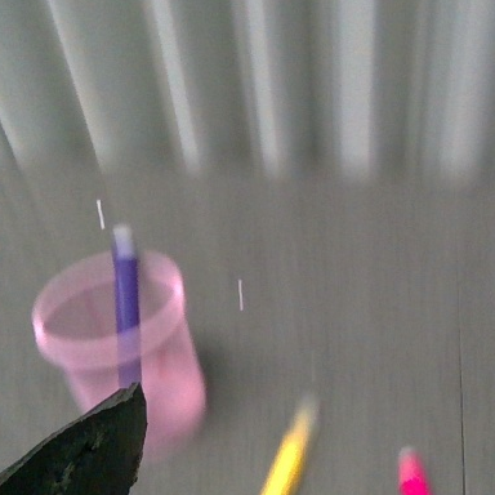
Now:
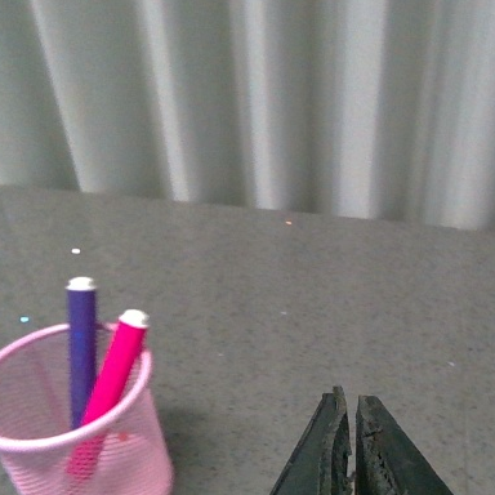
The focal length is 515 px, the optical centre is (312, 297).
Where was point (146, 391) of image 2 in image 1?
[183, 324]
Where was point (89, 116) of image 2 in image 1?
[99, 86]
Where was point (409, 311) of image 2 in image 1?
[410, 256]
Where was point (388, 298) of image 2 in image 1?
[390, 246]
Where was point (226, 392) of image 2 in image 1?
[248, 334]
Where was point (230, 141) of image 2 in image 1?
[234, 104]
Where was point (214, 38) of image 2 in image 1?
[215, 3]
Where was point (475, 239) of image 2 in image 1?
[471, 188]
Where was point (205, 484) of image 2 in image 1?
[236, 409]
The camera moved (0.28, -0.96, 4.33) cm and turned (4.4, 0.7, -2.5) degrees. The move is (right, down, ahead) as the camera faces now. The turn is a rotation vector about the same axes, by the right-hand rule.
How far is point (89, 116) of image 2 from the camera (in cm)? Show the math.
Match in image 1: (99, 86)
Lens distortion: small
Without the rotation = (99, 86) rotated by (-4.4, -0.7, 2.5) degrees = (106, 121)
Disparity in x = 106 − 89 = 17 px
Pixels from centre = 106 − 312 = -206 px
Depth = (focal length × move right − pixels from centre × move ahead) / disparity = (515 × 0.28 − (-206) × 4.33) / 17 = (144.2 − (-891.98)) / 17 = 1036.18 / 17 = 61.0 cm
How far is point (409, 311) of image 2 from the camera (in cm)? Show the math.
Match in image 1: (410, 256)
Lens distortion: small
Without the rotation = (410, 256) rotated by (-4.4, -0.7, 2.5) degrees = (404, 300)
Disparity in y = 300 − 311 = -11 px
Pixels from centre = 300 − 297 = 3 px
Depth = (focal length × move down − pixels from centre × move ahead) / disparity = (515 × (-0.96) − 3 × 4.33) / (-11) = (-494.4 − 12.99) / (-11) = -507.39 / (-11) = 46.1 cm
